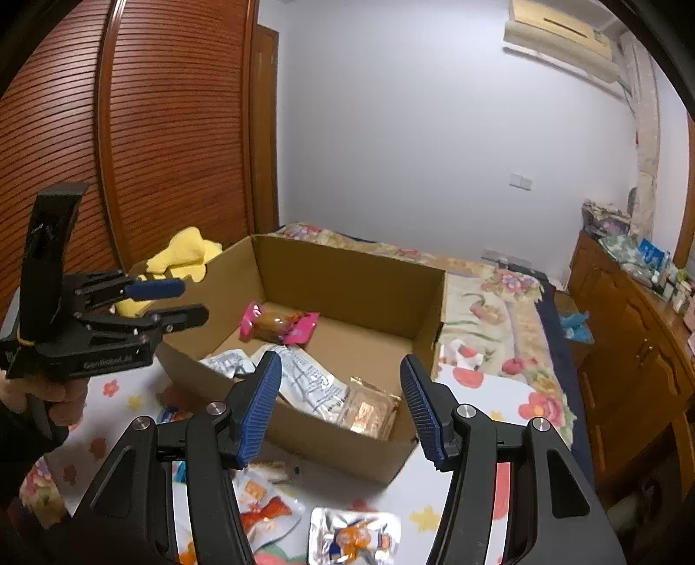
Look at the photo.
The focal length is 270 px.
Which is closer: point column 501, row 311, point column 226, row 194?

point column 501, row 311

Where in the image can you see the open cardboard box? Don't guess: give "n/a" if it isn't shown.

column 348, row 278

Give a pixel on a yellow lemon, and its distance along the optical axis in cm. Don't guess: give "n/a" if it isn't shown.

n/a

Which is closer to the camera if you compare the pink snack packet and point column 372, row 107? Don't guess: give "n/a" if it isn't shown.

the pink snack packet

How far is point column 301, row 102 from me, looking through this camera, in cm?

166.0 centimetres

